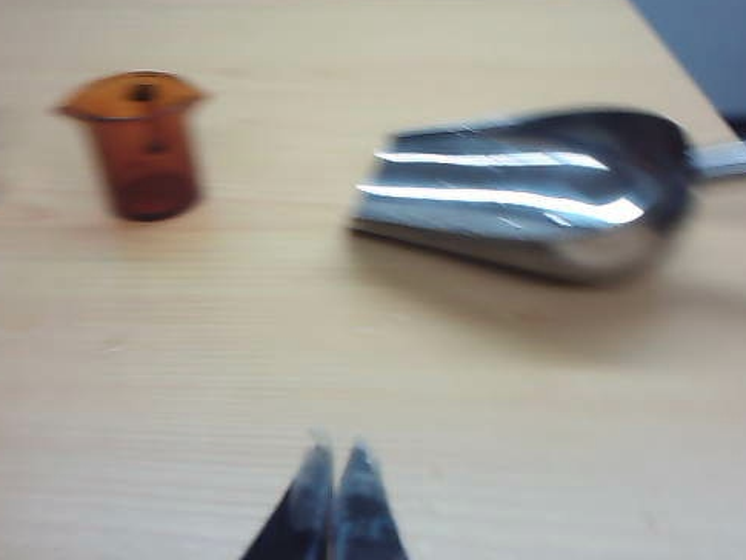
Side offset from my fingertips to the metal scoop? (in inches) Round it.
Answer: right: 4
